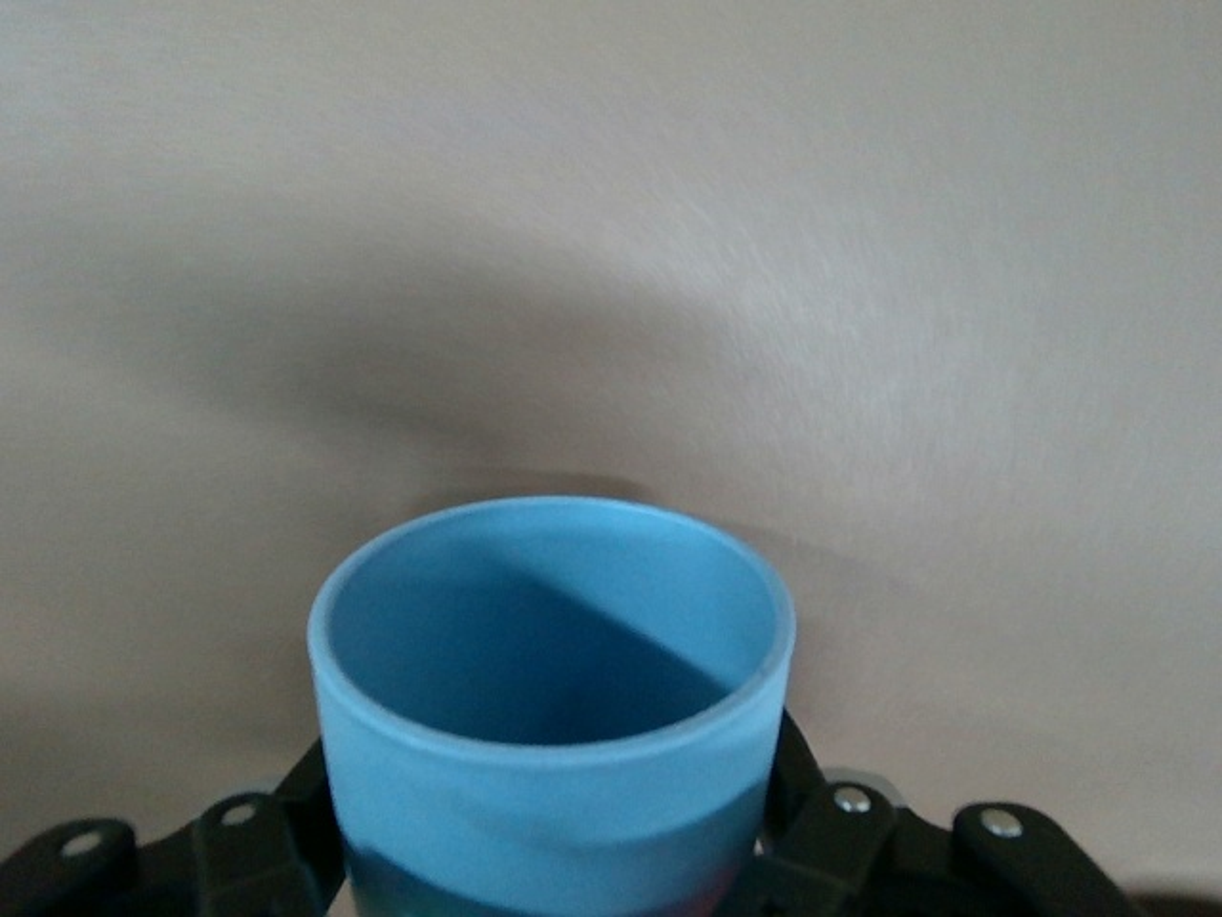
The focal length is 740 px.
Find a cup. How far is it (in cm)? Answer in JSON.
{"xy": [548, 673], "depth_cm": 15.2}
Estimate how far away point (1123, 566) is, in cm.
16.7
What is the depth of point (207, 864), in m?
0.099
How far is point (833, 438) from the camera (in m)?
0.164
